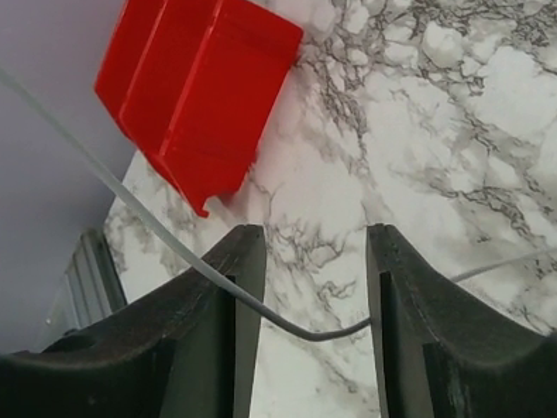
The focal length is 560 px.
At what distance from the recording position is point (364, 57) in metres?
0.37

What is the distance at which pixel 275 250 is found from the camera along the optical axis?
412mm

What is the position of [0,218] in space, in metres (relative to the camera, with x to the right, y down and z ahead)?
(-0.338, 0.010, 0.717)

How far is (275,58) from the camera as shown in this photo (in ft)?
1.44

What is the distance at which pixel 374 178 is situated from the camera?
0.34m

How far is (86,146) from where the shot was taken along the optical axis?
0.71 metres

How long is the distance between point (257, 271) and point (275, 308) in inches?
10.34

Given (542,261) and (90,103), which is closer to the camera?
(542,261)

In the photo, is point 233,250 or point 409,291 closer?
point 409,291

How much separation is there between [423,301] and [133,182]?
0.62m

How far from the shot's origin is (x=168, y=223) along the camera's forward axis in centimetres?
57.3

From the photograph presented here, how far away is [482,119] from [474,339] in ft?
0.78

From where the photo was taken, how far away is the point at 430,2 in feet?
1.09

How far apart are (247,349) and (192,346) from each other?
0.04 meters

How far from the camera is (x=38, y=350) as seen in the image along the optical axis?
0.81 metres

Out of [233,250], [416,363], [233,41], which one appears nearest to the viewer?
[416,363]

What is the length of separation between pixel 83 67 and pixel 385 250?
62.1cm

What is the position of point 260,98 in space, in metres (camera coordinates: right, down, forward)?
(-0.014, -0.090, 0.447)

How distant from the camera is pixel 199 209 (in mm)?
455

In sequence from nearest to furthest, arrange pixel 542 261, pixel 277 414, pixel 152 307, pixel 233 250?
1. pixel 152 307
2. pixel 233 250
3. pixel 542 261
4. pixel 277 414

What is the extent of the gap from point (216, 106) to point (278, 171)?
0.225 feet

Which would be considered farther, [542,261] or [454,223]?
[454,223]

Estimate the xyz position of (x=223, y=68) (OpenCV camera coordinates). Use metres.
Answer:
(-0.041, -0.106, 0.417)
